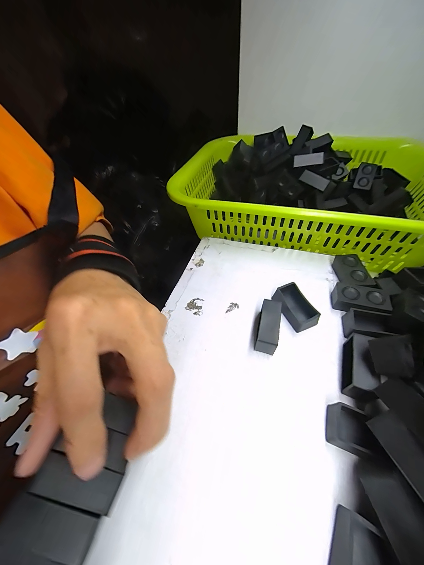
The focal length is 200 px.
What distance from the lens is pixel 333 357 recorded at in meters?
0.164

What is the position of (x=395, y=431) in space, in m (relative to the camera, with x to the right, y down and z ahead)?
(0.095, 0.077, 0.103)

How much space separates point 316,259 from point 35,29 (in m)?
1.511

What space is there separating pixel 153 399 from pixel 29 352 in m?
0.147

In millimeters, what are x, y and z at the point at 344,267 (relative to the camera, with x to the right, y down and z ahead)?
(140, -16, 210)

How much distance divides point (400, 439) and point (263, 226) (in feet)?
0.697

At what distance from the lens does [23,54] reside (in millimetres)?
896

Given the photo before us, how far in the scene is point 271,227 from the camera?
0.246 metres

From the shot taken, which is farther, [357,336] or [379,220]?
[379,220]

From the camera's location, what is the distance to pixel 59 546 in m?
0.088

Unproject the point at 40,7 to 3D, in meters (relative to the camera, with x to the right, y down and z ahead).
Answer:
(-0.700, -1.123, 0.811)

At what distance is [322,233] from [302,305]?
104 millimetres

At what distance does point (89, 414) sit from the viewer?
9.0cm

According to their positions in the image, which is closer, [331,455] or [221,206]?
[331,455]

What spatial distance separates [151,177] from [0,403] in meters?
1.158

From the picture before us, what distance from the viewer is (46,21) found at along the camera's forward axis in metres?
0.832

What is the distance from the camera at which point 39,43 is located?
2.874 ft

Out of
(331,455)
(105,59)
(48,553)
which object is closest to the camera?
(48,553)

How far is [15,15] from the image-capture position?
824mm

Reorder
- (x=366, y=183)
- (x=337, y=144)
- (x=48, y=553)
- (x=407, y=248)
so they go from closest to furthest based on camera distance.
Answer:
(x=48, y=553) < (x=407, y=248) < (x=366, y=183) < (x=337, y=144)

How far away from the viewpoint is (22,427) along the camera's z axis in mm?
182

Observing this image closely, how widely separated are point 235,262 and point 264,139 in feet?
0.859

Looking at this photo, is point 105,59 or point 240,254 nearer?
point 240,254
